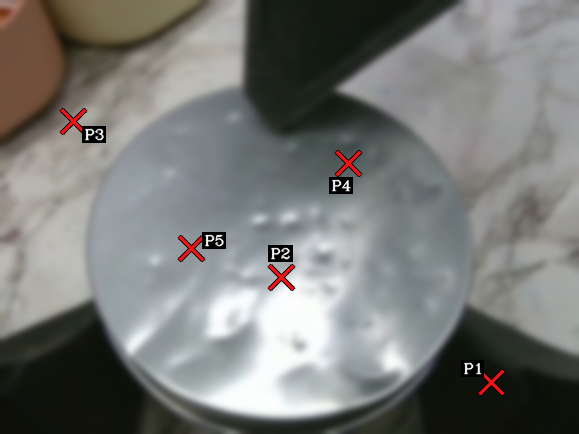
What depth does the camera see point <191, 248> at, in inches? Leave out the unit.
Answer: 3.5
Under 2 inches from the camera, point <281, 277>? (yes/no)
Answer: No.
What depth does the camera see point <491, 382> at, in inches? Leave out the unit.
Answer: 3.0
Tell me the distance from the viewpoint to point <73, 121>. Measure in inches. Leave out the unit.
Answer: 7.5
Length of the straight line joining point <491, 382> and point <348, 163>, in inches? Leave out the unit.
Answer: 2.1
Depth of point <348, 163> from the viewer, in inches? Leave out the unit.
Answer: 4.0
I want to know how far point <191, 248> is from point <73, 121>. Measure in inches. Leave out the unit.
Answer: 5.3
